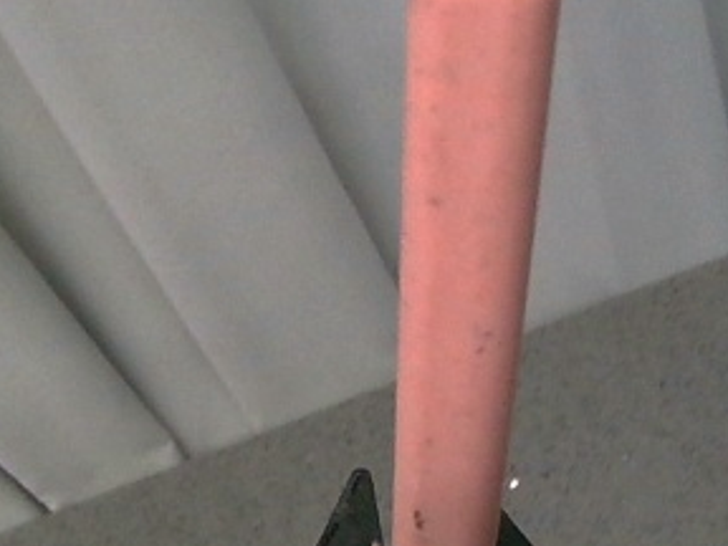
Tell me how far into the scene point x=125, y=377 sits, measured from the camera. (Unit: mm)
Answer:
Somewhere near 508 millimeters.
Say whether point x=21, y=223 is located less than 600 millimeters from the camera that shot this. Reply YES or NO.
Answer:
YES
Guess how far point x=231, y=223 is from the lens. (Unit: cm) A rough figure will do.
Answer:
Depth: 43 centimeters.
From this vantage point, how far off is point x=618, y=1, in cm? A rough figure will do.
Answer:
Roughly 40 centimeters from the viewpoint.
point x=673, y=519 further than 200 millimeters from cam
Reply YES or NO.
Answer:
YES
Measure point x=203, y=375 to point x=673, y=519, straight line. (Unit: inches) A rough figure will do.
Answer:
The distance is about 9 inches.
